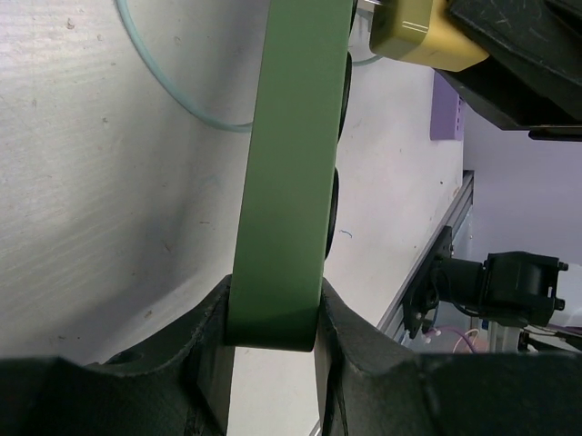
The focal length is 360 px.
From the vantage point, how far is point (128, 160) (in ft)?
0.448

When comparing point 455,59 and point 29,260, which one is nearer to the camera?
point 29,260

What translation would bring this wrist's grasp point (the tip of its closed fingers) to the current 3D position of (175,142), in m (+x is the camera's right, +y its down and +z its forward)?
(-0.044, -0.058, 0.004)

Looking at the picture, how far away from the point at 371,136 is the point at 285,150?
218 millimetres

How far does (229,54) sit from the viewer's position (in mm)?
171

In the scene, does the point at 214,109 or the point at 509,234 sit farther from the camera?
the point at 509,234

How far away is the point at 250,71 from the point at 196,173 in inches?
2.50

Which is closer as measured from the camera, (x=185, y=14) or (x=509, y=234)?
(x=185, y=14)

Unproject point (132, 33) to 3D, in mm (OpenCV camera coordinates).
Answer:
(-62, -71, 132)

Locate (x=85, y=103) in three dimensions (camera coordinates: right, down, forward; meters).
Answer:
(-0.073, -0.041, 0.121)

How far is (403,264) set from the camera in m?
0.427

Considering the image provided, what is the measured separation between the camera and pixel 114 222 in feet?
0.441

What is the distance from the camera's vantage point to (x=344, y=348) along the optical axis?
75 millimetres

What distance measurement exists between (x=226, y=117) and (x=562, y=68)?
141 millimetres

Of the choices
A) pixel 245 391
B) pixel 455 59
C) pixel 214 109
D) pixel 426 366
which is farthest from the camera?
pixel 245 391

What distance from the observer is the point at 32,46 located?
0.108 metres

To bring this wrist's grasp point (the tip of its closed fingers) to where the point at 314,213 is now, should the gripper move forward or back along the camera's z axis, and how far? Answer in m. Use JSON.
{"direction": "back", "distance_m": 0.037}

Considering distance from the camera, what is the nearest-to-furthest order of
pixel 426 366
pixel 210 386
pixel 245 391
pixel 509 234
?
pixel 426 366
pixel 210 386
pixel 245 391
pixel 509 234

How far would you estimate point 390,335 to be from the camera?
0.409 metres

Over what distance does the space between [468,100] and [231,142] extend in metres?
0.126

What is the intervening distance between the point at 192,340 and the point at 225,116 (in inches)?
4.77

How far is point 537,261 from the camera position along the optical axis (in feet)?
1.357

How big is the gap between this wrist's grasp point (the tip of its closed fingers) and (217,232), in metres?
0.048

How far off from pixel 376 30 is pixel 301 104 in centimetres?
5.9

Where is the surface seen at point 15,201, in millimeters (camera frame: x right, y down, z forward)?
(-87, -6, 109)

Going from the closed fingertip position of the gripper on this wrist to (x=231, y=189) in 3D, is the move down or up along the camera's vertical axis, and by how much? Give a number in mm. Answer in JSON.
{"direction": "up", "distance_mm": 41}

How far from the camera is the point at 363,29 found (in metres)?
0.278
